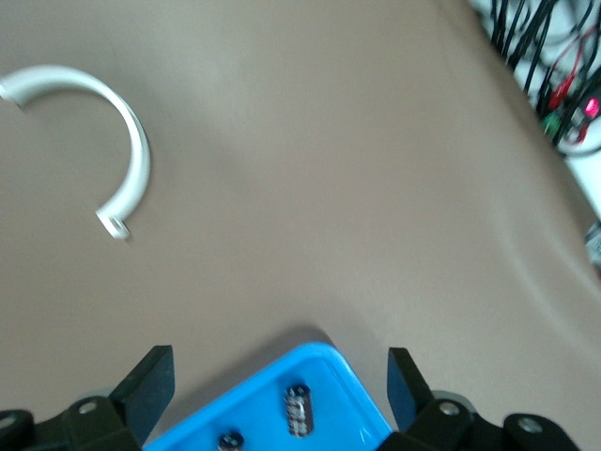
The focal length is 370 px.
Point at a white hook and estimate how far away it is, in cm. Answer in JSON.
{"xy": [32, 82], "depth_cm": 36.4}
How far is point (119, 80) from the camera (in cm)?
38.0
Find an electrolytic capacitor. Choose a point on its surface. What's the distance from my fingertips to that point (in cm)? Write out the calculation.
Where the fingertips would meet: at (280, 367), depth ≈ 16.4 cm
Electrolytic capacitor: at (299, 411), depth ≈ 36.5 cm
Ahead = object depth - fingertip depth = 36.5 - 16.4 = 20.1 cm
Right of the fingertips ≈ 0.6 cm
Down from the fingertips ≈ 12.1 cm
Total distance = √(ahead² + right² + down²) = √(20.1² + 0.6² + 12.1²) = 23.5 cm
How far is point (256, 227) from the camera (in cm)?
40.1
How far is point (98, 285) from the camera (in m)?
0.394
